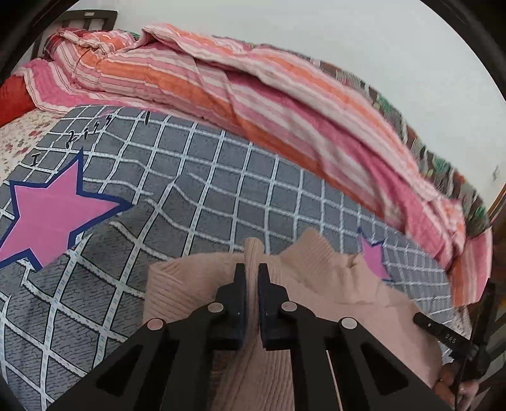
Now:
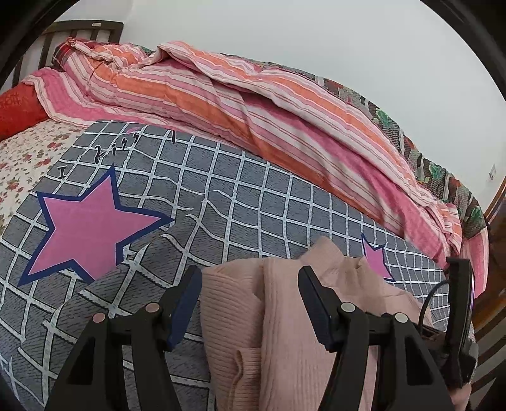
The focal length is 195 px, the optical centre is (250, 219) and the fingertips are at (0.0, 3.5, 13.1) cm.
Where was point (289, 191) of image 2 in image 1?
[274, 175]
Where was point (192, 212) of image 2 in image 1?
[152, 197]
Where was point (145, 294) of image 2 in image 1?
[88, 289]
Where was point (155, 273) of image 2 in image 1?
[99, 266]
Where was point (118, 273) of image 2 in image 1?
[57, 265]
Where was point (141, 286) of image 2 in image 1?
[83, 280]
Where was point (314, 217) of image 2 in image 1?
[302, 206]
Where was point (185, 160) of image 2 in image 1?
[157, 141]
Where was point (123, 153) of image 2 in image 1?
[93, 136]
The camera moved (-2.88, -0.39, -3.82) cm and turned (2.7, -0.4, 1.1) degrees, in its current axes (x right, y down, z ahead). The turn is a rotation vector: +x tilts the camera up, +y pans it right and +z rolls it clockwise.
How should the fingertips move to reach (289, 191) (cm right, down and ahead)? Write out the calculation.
Match in image 1: (274, 175)
Lens distortion: small
Without the rotation = (274, 175) rotated by (-2.7, 0.4, -1.1) degrees = (274, 184)
Shift in x = 274 - 289 = -15 px
Pixels from centre = 274 - 250 = 24 px
Depth = (focal length * move right - pixels from centre * move ahead) / shift = (195 * (-2.88) - 24 * (-3.82)) / (-15) = (-561.6 - (-91.68)) / (-15) = -469.92 / (-15) = 31.3 cm
Right of the camera: about 6.5 cm
Down from the camera: about -4.7 cm
From the fingertips = (right, down, depth) - fingertips = (6.5, -4.7, 31.3) - (0.0, 3.5, 13.1) = (6.5, -8.2, 18.2) cm
Between the fingers? no
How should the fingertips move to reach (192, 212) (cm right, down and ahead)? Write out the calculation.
Match in image 1: (152, 197)
Lens distortion: too large to triangulate
Estimated depth: about 20.8 cm
Right of the camera: about -6.4 cm
Down from the camera: about -0.8 cm
From the fingertips = (right, down, depth) - fingertips = (-6.4, -0.8, 20.8) - (0.0, 3.5, 13.1) = (-6.4, -4.3, 7.7) cm
Between the fingers? no
